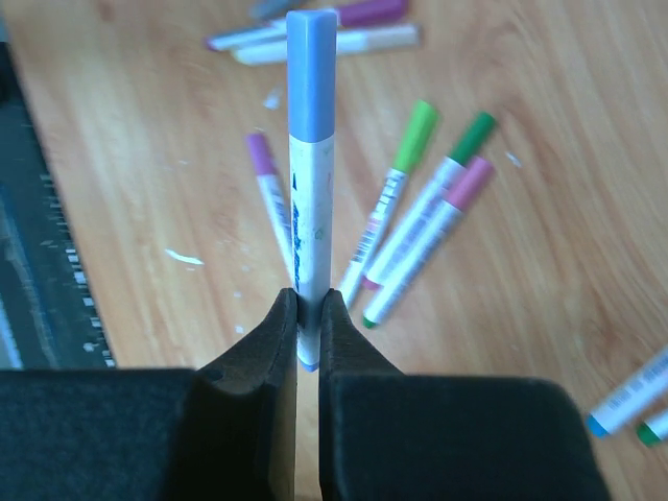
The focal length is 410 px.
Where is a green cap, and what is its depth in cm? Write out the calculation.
Pixel: (425, 115)
Edges: (404, 171), (429, 105)
Span in pixels = sqrt((429 - 404)**2 + (171 - 105)**2) = 71 px
Actual span ~ 4.0 cm
Depth = focal length * actual span / span in pixels = 410 * 4.0 / 71 = 23.1 cm
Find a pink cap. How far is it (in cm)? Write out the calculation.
Pixel: (478, 172)
Edges: (453, 205), (487, 161)
Span in pixels = sqrt((487 - 453)**2 + (205 - 161)**2) = 56 px
Actual span ~ 3.0 cm
Depth = focal length * actual span / span in pixels = 410 * 3.0 / 56 = 22.0 cm
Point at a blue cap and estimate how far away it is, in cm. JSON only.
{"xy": [311, 28], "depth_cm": 9.2}
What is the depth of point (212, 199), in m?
0.303
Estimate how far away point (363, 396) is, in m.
0.033
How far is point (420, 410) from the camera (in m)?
0.032
